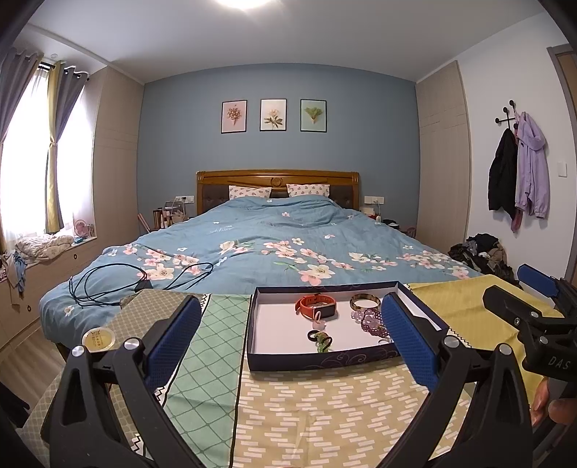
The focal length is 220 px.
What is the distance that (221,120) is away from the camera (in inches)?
89.33

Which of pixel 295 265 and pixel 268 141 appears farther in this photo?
pixel 268 141

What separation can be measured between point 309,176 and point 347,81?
1.314 m

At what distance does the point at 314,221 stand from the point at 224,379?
159.4 centimetres

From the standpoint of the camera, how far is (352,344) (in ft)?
0.966

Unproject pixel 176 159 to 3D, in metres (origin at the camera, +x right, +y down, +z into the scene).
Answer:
(-1.347, -0.895, 2.356)

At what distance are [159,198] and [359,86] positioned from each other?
2.834m

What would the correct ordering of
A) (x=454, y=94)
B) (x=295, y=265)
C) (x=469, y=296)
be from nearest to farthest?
1. (x=469, y=296)
2. (x=295, y=265)
3. (x=454, y=94)

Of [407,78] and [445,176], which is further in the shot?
[407,78]

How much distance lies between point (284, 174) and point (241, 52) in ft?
5.021

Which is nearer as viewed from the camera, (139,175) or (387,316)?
(387,316)

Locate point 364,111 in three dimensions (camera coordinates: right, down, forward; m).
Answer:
(0.895, -1.447, 2.255)

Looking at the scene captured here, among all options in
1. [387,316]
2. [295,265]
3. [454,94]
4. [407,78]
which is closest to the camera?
[387,316]

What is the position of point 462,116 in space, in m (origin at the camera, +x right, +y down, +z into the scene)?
(1.695, -1.146, 1.458)

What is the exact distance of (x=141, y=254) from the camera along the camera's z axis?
88.4 cm

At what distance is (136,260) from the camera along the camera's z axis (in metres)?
0.810

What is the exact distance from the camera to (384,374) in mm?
227

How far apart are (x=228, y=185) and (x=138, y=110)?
174.1cm

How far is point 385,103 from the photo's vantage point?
222.1cm

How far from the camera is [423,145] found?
7.354 ft

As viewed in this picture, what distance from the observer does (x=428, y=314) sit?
1.035ft

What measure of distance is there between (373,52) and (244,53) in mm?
1414

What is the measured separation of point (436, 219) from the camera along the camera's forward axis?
2.122 metres
